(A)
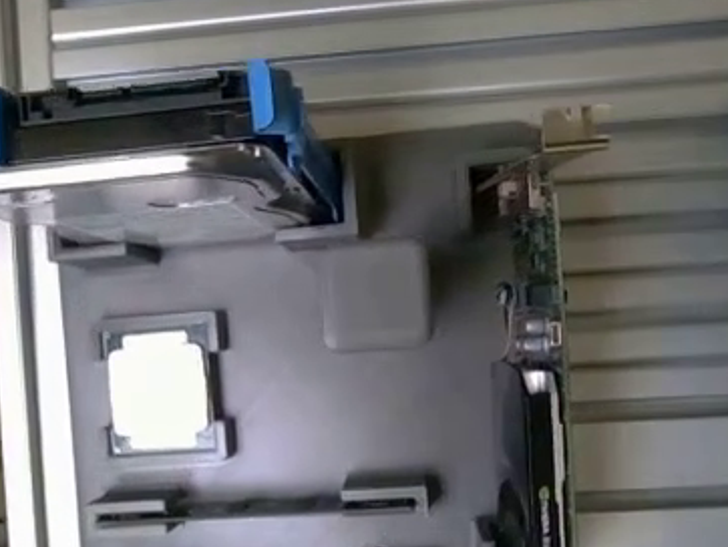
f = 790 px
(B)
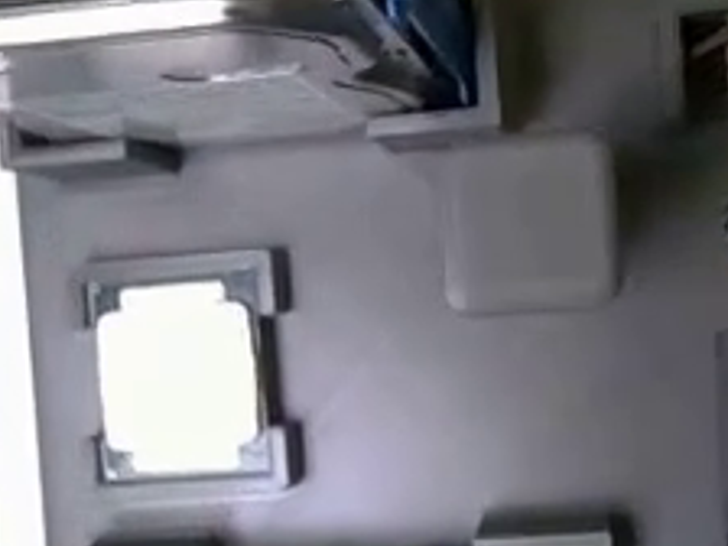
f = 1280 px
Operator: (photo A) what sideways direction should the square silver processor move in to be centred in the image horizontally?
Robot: right
